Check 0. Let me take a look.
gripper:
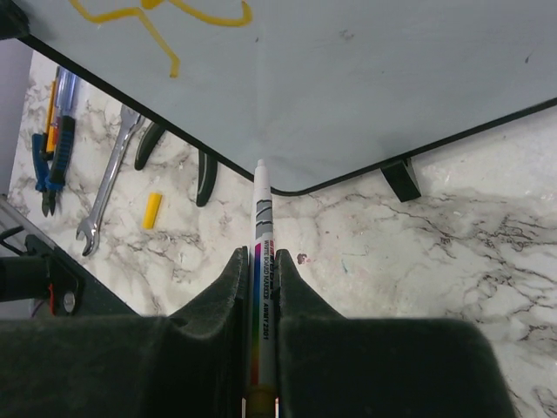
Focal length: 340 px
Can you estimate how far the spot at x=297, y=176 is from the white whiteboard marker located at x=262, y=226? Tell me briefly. Just about 8.7cm.
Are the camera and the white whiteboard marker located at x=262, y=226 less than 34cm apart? yes
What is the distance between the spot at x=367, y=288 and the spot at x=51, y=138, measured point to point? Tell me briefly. My estimate is 51.2cm.
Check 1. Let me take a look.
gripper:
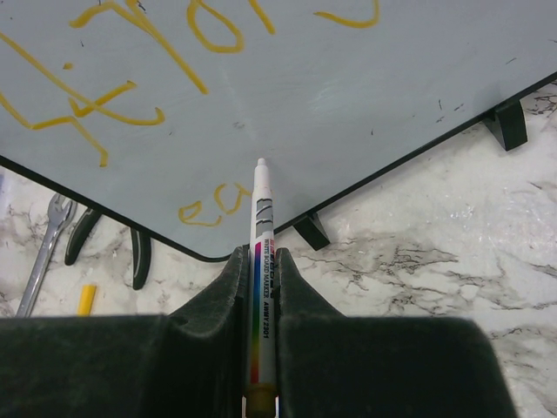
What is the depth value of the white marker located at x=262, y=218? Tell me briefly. It's roughly 15.1cm from the lens.
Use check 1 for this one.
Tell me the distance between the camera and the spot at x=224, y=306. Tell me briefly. Roughly 8.7cm from the viewpoint.
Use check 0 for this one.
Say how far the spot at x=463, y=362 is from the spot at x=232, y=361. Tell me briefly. Around 5.8cm, point to point.
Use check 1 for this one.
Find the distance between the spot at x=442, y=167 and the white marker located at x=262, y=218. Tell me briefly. Somewhere around 14.9cm.
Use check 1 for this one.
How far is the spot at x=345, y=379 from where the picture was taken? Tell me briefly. The camera is 3.2cm from the spot at x=345, y=379.
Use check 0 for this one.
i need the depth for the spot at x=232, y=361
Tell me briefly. Somewhere near 7.8cm.
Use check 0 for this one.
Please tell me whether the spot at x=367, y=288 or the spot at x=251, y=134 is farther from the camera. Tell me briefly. The spot at x=367, y=288 is further away.
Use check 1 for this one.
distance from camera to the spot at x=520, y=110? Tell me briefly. I'd say 19.7cm.
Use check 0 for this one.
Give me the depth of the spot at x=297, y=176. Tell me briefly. About 22.7cm.
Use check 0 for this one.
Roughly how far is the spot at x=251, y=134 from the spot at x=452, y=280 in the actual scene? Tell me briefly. The distance is about 14.7cm.
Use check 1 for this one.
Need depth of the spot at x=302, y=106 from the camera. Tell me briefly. That's 18.1cm.
